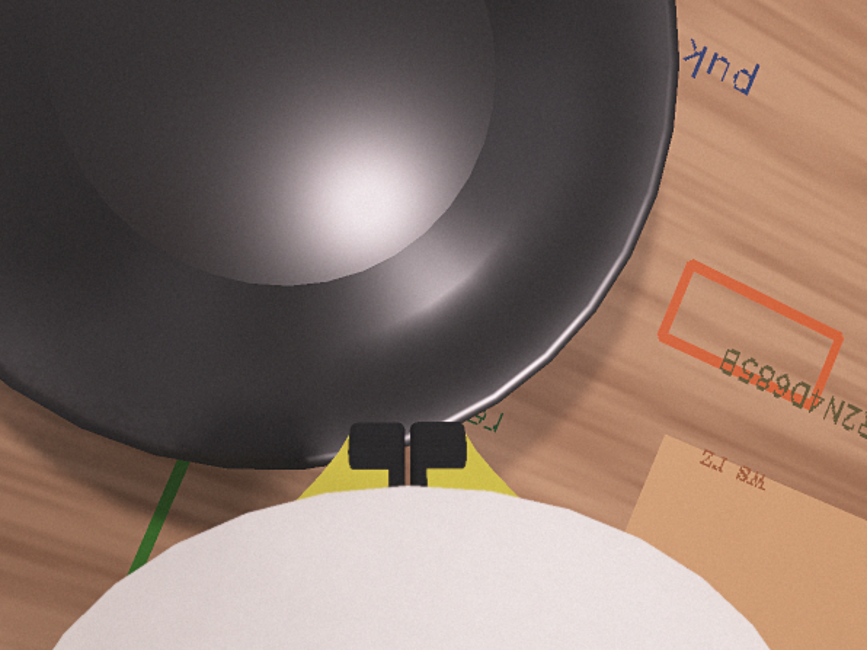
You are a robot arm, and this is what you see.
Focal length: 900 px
how far should the hand go to the side and up or down to be in front of the plate @ column 294, row 182
[millimeters] Roughly is fine. -> 27 mm to the left, 34 mm up.
In a straight line, how far is the spot at pixel column 784, row 61 from the fingertips? [millimeters] Roughly is fine. -> 175 mm.
what's the forward distance to the plate @ column 294, row 182 from the fingertips along the gripper's axis
[millimeters] Roughly is fine. -> 82 mm.
Need to align with the spot at pixel column 229, row 263: what's my horizontal and vertical correction? [millimeters] Roughly is fine. -> 42 mm to the left, 16 mm up.
